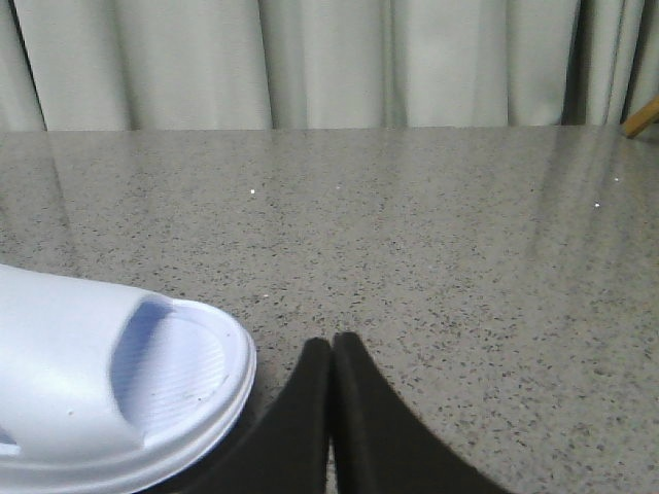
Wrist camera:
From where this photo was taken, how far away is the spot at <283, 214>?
384mm

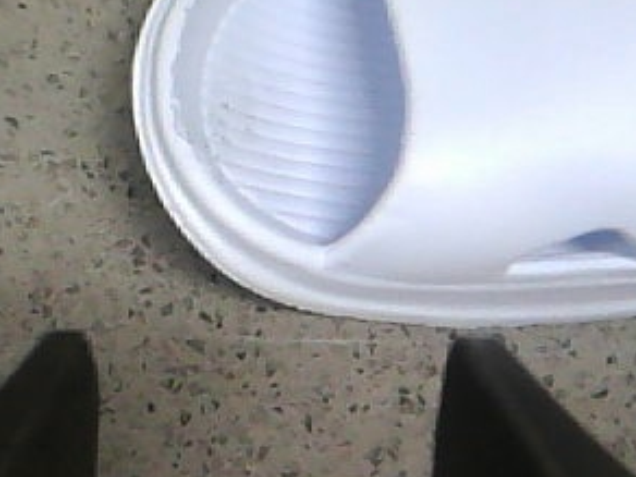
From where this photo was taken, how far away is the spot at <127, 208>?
222mm

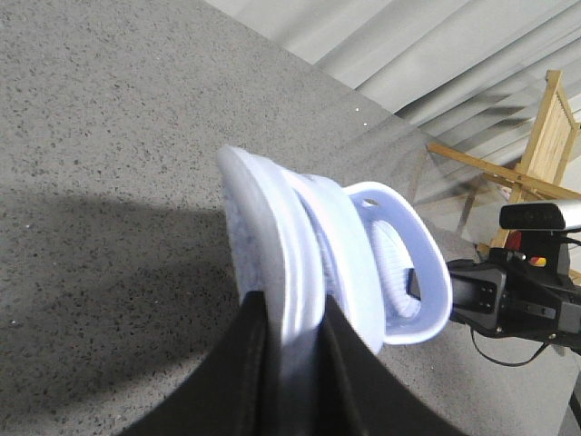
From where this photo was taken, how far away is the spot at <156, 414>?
64mm

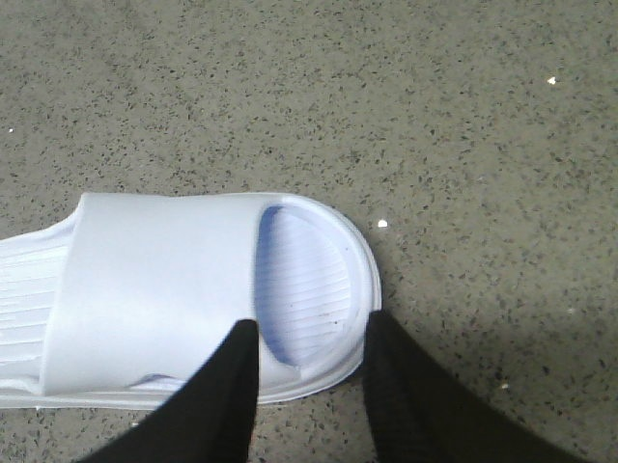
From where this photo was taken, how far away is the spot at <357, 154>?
256mm

